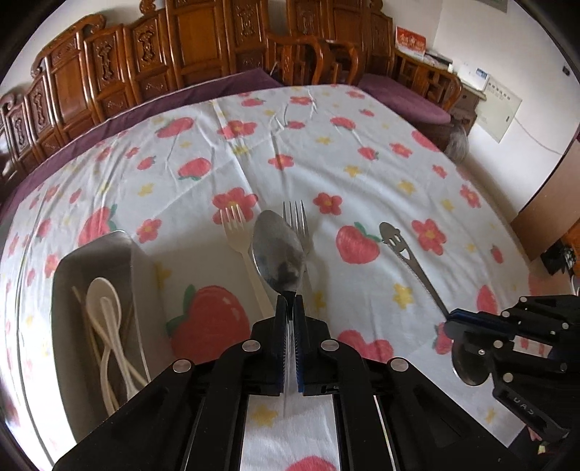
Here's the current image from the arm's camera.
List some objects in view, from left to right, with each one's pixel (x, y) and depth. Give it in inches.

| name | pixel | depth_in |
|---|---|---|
| metal fork | [238, 236] | 9.0 |
| metal fork | [297, 220] | 9.5 |
| purple seat cushion | [409, 104] | 27.1 |

